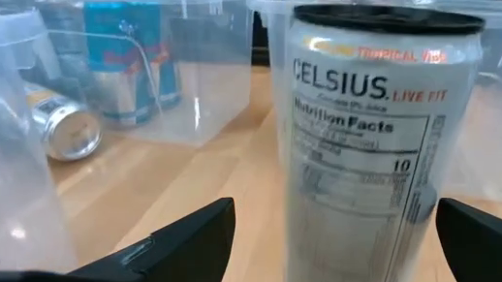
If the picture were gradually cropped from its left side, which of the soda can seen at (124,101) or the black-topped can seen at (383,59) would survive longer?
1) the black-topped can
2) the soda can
1) the black-topped can
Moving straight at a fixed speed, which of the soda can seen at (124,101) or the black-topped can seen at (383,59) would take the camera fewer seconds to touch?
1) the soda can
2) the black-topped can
2) the black-topped can
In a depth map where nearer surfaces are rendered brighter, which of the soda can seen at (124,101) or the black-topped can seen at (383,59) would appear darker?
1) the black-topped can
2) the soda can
2) the soda can
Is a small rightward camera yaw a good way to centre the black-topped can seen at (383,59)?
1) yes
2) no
1) yes
